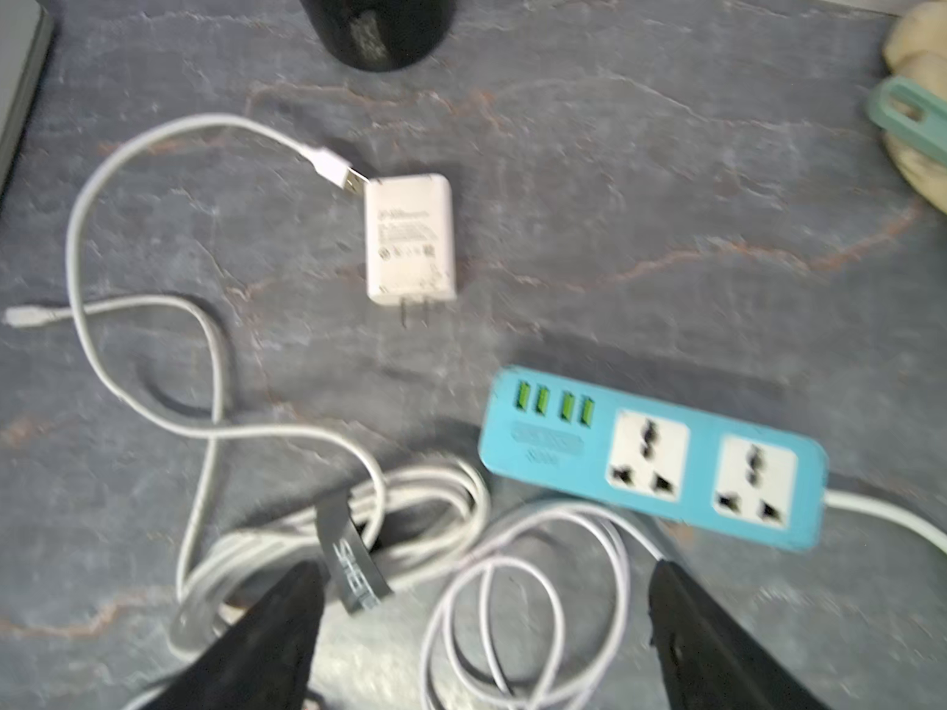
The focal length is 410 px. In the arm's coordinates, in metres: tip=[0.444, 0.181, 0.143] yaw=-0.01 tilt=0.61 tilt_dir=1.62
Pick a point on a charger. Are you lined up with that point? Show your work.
Charger: pixel (407, 204)
Spot straight below the gripper: (489, 502)
Gap right in the image ≈ -0.044 m
Gap up in the image ≈ 0.144 m
Image right, in the arm's axes = (cos(yaw), sin(yaw)) = (cos(-0.01), sin(-0.01)) = (1.000, -0.010)
Image up, in the arm's axes = (-sin(yaw), cos(yaw)) = (0.010, 1.000)
Move = gap right * image right + gap up * image up = -0.044 * (1.000, -0.010) + 0.144 * (0.010, 1.000) = (-0.043, 0.144) m
Target = tip + move = (0.444, 0.181) + (-0.043, 0.144) = (0.401, 0.325) m
Length of the move = sqrt((-0.043)^2 + 0.144^2) = 0.150 m
Lined up (within 0.02 m)? 0.150 >= 0.02, so no
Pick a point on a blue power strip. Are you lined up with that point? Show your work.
Blue power strip: pixel (729, 476)
Spot straight below the gripper: (489, 502)
Gap right in the image ≈ 0.110 m
Gap up in the image ≈ 0.014 m
Image right, in the arm's axes = (cos(yaw), sin(yaw)) = (cos(-0.01), sin(-0.01)) = (1.000, -0.010)
Image up, in the arm's axes = (-sin(yaw), cos(yaw)) = (0.010, 1.000)
Move = gap right * image right + gap up * image up = 0.110 * (1.000, -0.010) + 0.014 * (0.010, 1.000) = (0.110, 0.013) m
Target = tip + move = (0.444, 0.181) + (0.110, 0.013) = (0.554, 0.194) m
Length of the move = sqrt(0.110^2 + 0.013^2) = 0.111 m
Lined up (within 0.02 m)? 0.111 >= 0.02, so no
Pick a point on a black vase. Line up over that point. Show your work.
Black vase: pixel (378, 34)
Spot straight below the gripper: (489, 502)
Gap right in the image ≈ -0.062 m
Gap up in the image ≈ 0.235 m
Image right, in the arm's axes = (cos(yaw), sin(yaw)) = (cos(-0.01), sin(-0.01)) = (1.000, -0.010)
Image up, in the arm's axes = (-sin(yaw), cos(yaw)) = (0.010, 1.000)
Move = gap right * image right + gap up * image up = -0.062 * (1.000, -0.010) + 0.235 * (0.010, 1.000) = (-0.060, 0.236) m
Target = tip + move = (0.444, 0.181) + (-0.060, 0.236) = (0.384, 0.417) m
Length of the move = sqrt((-0.060)^2 + 0.236^2) = 0.244 m
Lined up before the move (within 0.02 m)? 0.244 >= 0.02, so no
